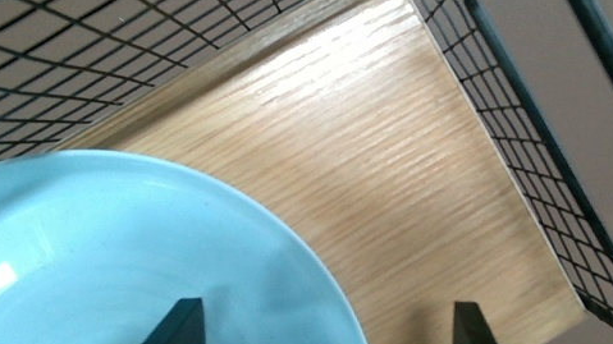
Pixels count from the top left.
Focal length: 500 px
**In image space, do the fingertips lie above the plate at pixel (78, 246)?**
no

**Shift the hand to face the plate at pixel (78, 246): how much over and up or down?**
0.087 meters left; 0.023 meters up

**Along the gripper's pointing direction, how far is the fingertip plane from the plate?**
0.007 meters

